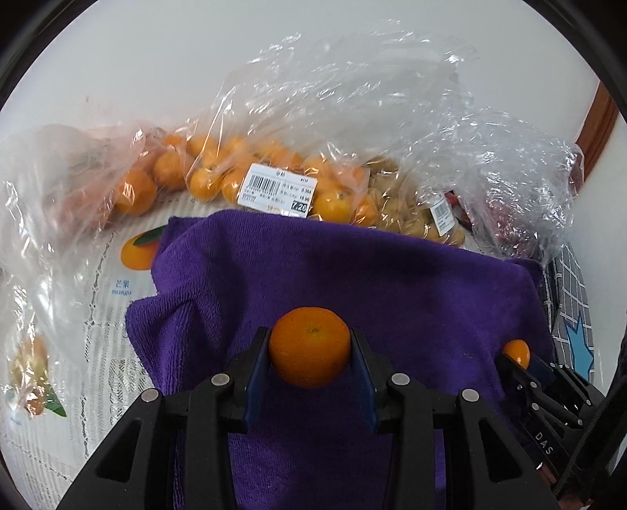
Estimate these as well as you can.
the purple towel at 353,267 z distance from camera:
16.6 centimeters
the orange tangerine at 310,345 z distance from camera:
10.1 centimeters
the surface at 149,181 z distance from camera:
16.1 centimeters
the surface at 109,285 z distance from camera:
13.0 centimeters
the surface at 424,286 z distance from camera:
18.3 centimeters
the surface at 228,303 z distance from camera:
12.9 centimeters
